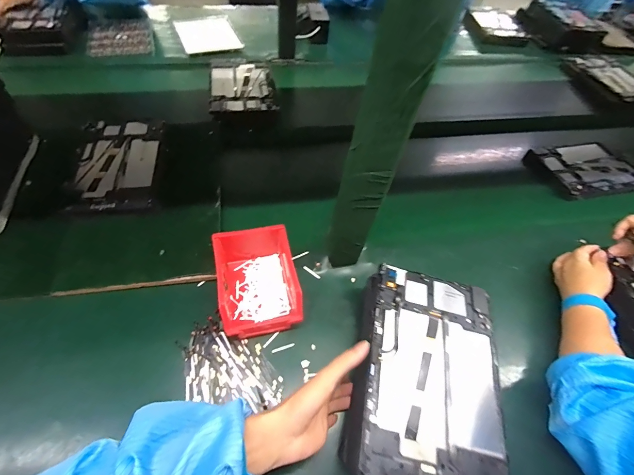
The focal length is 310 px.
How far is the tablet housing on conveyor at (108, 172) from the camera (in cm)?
57.0
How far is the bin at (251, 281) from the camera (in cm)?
45.4
